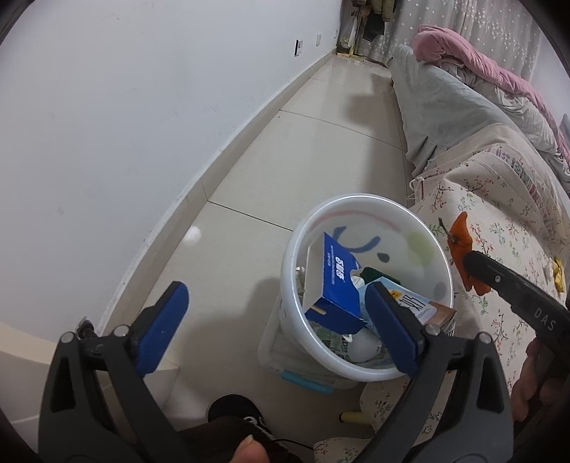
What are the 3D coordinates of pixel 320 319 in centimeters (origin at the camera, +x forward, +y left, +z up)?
(16.8, -3.0, -7.2)

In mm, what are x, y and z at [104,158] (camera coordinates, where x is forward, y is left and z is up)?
(232, 268, 107)

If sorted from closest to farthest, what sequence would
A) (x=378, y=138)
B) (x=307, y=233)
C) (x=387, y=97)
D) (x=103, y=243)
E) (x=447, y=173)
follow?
(x=307, y=233) → (x=447, y=173) → (x=103, y=243) → (x=378, y=138) → (x=387, y=97)

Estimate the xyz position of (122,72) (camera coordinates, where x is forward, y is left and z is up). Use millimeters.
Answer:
(186, 232, 227)

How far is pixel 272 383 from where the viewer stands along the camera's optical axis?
36.8 centimetres

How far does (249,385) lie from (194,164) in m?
0.510

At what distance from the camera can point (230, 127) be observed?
0.570 m

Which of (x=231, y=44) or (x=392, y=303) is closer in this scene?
(x=392, y=303)

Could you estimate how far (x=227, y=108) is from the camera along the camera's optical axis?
51.2 cm

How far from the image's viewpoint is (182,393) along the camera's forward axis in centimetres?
32.8

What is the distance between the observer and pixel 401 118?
103.4cm

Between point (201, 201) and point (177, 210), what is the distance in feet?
0.320

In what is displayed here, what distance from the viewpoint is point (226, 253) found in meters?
0.511

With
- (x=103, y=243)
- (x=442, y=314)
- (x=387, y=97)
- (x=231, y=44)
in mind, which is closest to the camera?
(x=442, y=314)

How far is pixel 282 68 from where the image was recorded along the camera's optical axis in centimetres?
73.6

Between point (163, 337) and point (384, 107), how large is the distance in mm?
1435

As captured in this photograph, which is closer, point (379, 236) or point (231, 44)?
point (379, 236)

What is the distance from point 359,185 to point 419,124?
0.347 m

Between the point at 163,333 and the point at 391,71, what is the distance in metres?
1.938

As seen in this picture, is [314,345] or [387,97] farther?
[387,97]

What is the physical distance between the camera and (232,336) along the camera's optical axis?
16.23 inches

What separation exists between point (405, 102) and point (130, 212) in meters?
1.182

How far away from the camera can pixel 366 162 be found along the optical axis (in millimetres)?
748
